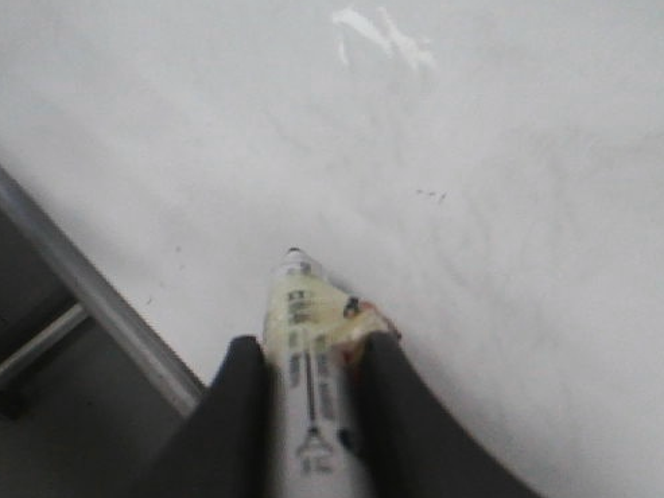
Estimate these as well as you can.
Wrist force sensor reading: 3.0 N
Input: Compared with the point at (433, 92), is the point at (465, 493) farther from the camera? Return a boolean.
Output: false
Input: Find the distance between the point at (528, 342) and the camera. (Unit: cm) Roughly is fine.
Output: approx. 20 cm
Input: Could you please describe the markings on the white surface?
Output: It has a few small dark specks and some faint greyish smudges.
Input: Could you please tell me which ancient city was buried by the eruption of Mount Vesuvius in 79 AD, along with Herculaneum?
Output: Pompeii
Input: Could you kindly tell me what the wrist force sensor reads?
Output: 3.0 N
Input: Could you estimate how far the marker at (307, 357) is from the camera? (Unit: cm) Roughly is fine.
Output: approx. 10 cm
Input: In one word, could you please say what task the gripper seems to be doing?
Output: Grasping
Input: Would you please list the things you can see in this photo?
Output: There is a white surface, dark gripper fingers, a pale pen-like object with dark print, a crumpled yellowish and red item, and a metal bar.
